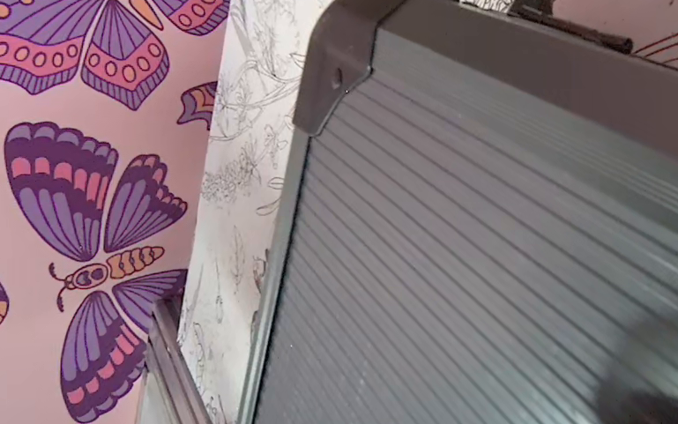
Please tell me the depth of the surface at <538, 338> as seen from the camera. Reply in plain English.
About 106 mm.
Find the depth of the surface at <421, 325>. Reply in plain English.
Close to 138 mm.
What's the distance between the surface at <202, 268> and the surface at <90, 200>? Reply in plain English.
Best guess: 153 mm.
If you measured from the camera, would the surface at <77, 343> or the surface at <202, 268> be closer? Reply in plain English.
Pretty sure it's the surface at <202, 268>.
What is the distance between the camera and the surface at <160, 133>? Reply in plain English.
Depth: 705 mm.
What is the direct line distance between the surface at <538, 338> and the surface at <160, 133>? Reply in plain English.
Roughly 645 mm.
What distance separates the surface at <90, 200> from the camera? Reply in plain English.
Looks like 706 mm.
